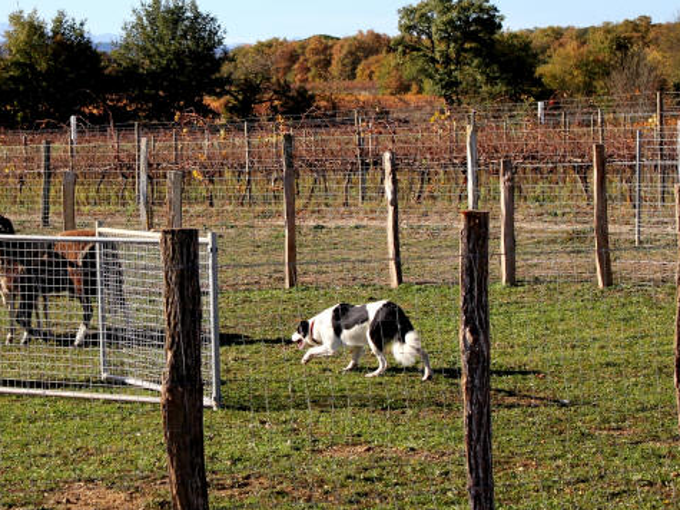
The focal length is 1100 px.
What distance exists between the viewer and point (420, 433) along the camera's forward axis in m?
8.27

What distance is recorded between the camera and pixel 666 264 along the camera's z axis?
1666cm

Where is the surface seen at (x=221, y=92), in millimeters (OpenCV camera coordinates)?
(-5047, -6904, 46918)

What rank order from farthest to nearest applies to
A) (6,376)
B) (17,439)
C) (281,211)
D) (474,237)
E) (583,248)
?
(281,211), (583,248), (6,376), (17,439), (474,237)

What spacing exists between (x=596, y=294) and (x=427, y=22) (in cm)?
3716

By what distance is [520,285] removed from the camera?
49.8 ft

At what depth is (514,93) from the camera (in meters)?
45.9

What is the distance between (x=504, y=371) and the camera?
10187mm

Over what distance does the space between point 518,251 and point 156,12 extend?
33.0 metres

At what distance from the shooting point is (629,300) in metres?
13.8

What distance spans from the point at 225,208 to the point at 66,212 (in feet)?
39.8

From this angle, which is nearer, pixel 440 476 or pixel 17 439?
pixel 440 476

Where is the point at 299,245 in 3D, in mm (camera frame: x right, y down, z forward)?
(-776, -181, 21408)

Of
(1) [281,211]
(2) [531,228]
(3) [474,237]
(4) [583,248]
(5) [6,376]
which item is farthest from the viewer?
(1) [281,211]

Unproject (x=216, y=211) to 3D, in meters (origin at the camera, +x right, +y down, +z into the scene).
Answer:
(-3.11, -1.11, 27.97)

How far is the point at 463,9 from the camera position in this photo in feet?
159

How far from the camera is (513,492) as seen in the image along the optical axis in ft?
22.0

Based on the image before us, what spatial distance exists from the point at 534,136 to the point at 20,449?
23831mm

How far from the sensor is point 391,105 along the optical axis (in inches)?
1985

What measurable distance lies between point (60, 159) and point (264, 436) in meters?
26.1

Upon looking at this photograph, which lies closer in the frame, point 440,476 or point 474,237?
point 474,237

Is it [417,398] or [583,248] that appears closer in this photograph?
[417,398]

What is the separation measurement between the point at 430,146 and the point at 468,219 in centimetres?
2458
